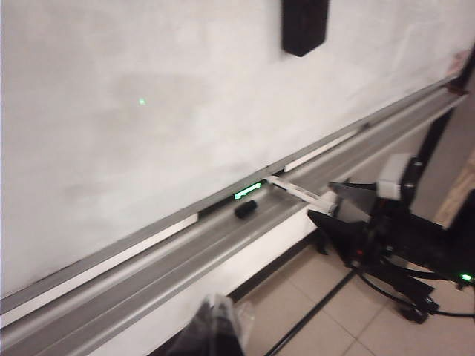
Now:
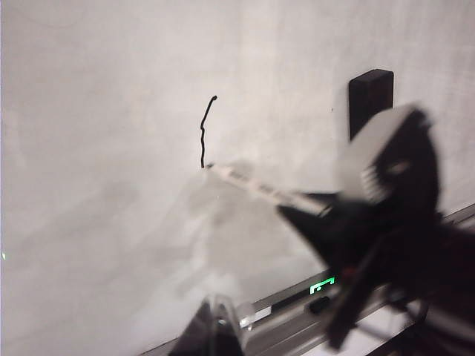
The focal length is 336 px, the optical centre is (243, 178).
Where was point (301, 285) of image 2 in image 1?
[226, 190]
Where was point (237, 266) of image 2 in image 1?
[150, 173]
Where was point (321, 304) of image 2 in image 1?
[247, 208]
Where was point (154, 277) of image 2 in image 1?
[33, 191]
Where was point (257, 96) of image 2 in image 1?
out of view
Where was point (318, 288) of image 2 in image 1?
[244, 193]
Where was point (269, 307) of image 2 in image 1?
[194, 214]
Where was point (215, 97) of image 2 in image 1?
out of view
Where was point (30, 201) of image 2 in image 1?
out of view
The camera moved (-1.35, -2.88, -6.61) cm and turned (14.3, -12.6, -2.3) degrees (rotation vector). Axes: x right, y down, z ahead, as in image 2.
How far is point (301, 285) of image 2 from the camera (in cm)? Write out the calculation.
Match in image 1: (226, 190)
Lens distortion: small
Without the rotation = (226, 190) rotated by (-14.3, 12.6, 2.3) degrees = (299, 278)
Parallax in y = 278 - 285 = -7 px, too small to triangulate
Depth by eye ≈ 51.3 cm
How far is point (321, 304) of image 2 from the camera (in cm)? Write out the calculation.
Match in image 1: (247, 208)
Lens distortion: small
Without the rotation = (247, 208) rotated by (-14.3, 12.6, 2.3) degrees = (322, 301)
Parallax in y = 301 - 304 = -3 px, too small to triangulate
Depth by eye ≈ 50.9 cm
